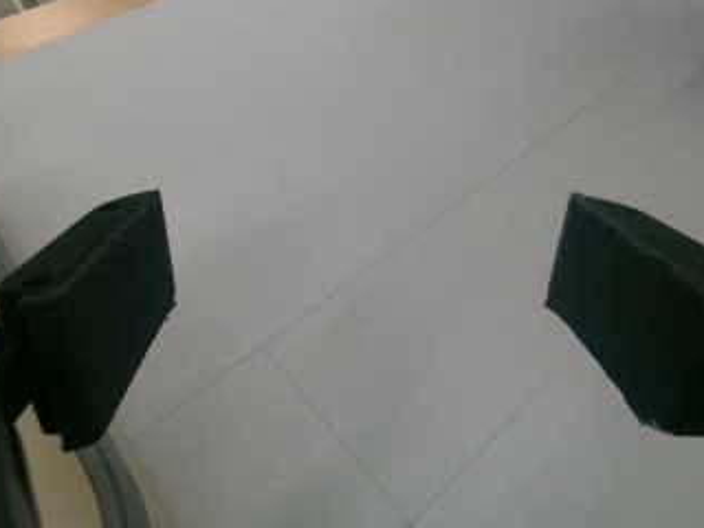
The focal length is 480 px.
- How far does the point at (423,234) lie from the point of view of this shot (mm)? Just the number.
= 250
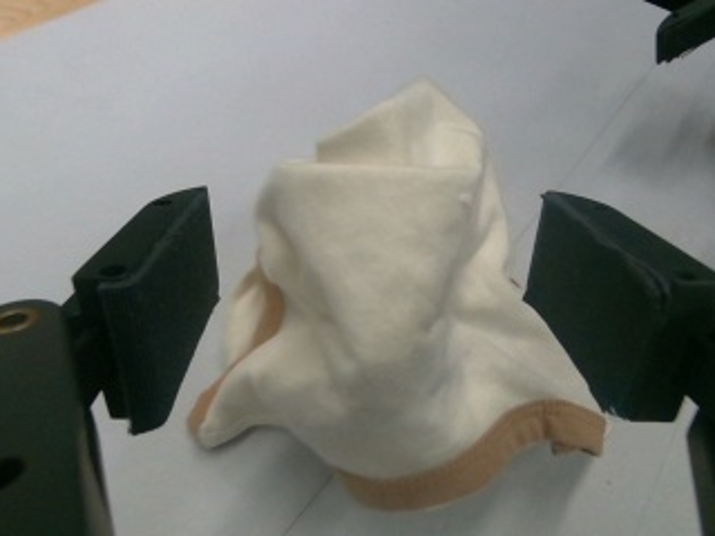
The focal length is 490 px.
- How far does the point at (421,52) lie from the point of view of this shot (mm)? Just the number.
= 320
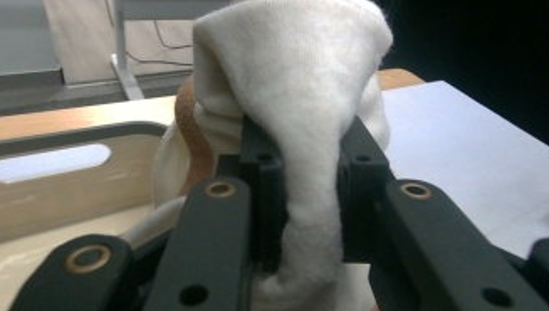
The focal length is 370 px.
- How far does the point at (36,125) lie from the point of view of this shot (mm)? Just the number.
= 442
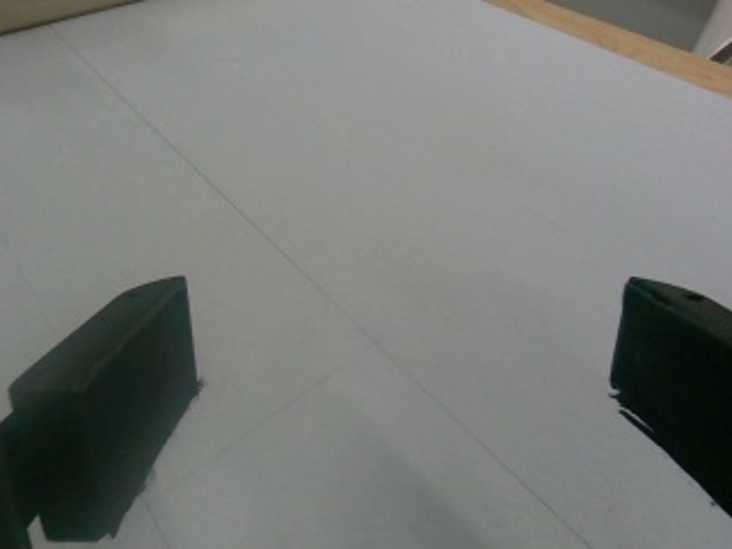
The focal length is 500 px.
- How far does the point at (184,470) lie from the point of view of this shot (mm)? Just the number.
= 157
